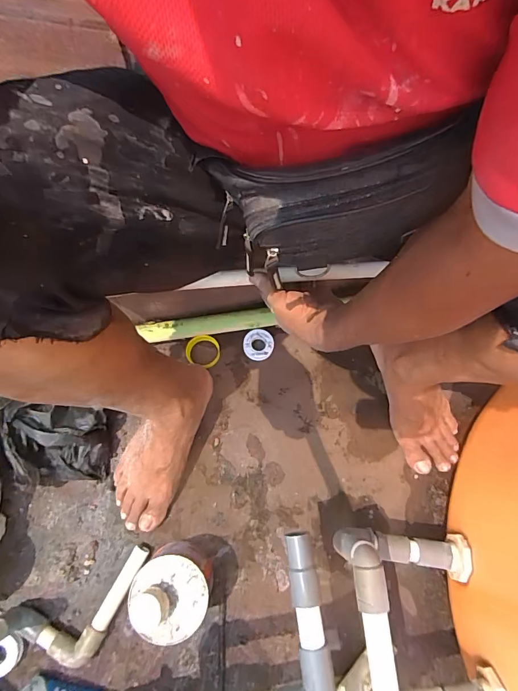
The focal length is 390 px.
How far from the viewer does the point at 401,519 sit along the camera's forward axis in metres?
0.617

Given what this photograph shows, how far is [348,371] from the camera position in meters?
0.677

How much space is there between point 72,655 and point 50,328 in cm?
49.9

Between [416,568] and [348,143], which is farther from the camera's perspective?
[416,568]

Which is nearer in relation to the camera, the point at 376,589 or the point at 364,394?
the point at 376,589

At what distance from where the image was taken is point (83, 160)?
273 millimetres

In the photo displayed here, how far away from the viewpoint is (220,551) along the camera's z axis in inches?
23.33

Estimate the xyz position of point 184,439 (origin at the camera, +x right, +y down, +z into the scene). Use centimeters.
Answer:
(-11.1, 13.8, 57.6)

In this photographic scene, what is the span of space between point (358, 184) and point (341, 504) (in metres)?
0.510

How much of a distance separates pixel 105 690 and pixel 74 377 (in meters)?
0.486

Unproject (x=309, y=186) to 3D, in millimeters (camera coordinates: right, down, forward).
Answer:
(36, -113, 276)

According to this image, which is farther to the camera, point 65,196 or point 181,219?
point 181,219

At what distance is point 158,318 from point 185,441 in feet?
0.697

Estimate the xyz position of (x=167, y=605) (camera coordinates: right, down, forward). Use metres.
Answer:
(-0.113, 0.319, 0.478)

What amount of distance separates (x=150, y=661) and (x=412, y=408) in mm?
522

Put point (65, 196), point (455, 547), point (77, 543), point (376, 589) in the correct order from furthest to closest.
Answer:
point (77, 543)
point (455, 547)
point (376, 589)
point (65, 196)

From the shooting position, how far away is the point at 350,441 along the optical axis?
647 mm

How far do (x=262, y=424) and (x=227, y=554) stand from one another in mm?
202

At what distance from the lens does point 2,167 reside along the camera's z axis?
23.6cm

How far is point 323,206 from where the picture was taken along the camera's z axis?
0.267 meters

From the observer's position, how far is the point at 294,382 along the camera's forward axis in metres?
0.669

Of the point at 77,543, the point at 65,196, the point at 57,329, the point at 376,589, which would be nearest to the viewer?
the point at 65,196

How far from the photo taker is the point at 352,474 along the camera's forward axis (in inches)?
25.01
